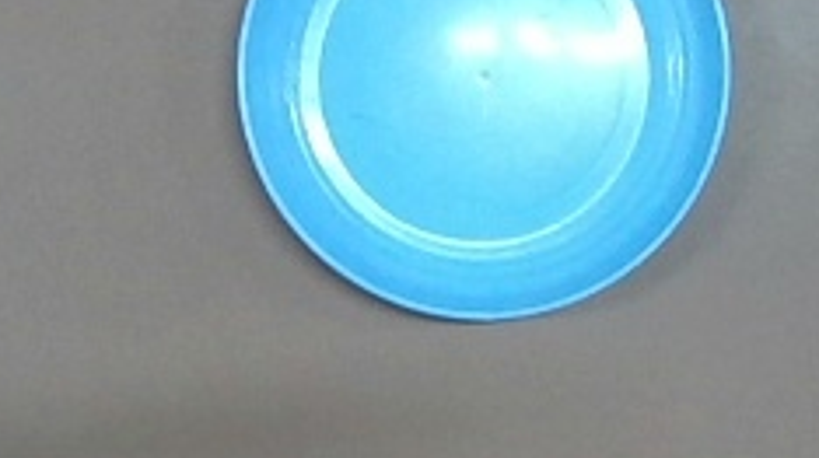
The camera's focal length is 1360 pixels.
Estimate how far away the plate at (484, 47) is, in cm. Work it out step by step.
Real size ≈ 19.6 cm
Opposite edges: (239, 73), (729, 73)
Size in the image = 729 − 239 = 490 px
Depth = focal length × real size ÷ size in the image = 1360 × 19.6 ÷ 490 = 54.4 cm
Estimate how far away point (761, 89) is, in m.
0.561
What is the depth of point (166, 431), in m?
0.577
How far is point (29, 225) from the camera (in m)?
0.572
